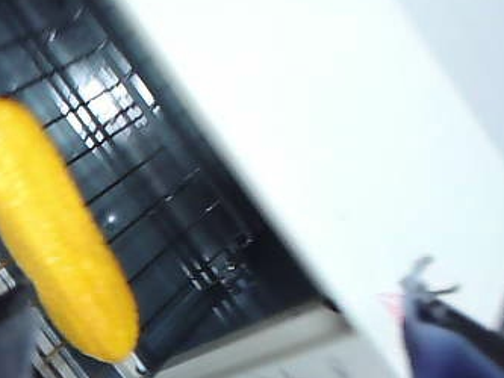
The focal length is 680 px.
The horizontal and vertical correction to target the oven at 333,50 is five centimetres to the right and one centimetre up.
From the end effector fingertips to the corn at 40,227 it is eighteen centimetres.
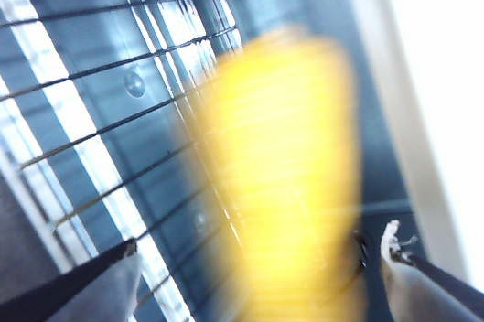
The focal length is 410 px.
From the end effector fingertips to the smeared corn at 284,217 it is eleven centimetres.
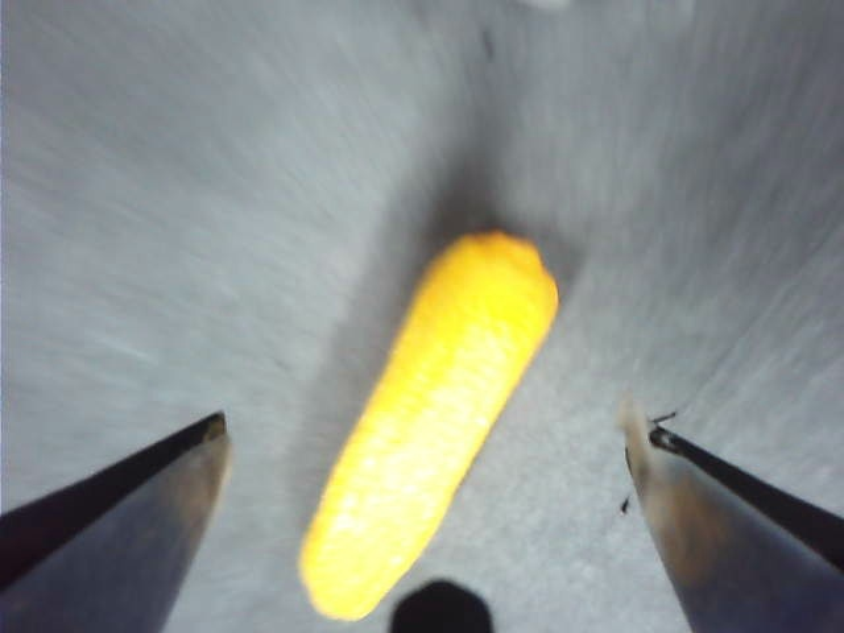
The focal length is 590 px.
From the end effector fingertips to the corn at 434,420 it is four centimetres.
